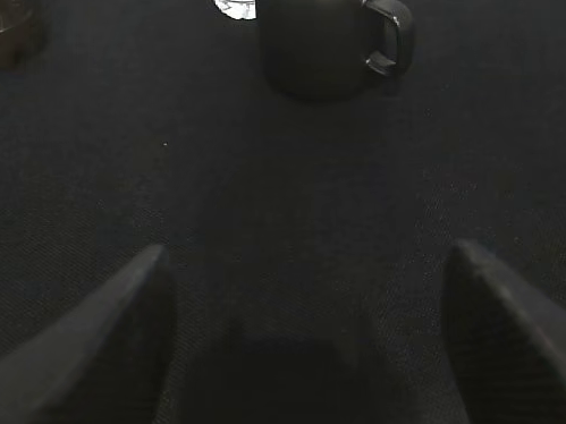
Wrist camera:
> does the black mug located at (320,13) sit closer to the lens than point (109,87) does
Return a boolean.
True
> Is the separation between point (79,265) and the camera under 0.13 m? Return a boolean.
False
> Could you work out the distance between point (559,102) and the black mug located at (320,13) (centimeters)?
About 14.1 cm, straight-line.
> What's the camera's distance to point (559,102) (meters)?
Estimated at 0.292 m.
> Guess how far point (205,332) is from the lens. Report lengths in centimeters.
Depth: 24.3 cm.
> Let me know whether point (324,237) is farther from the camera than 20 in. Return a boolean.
False
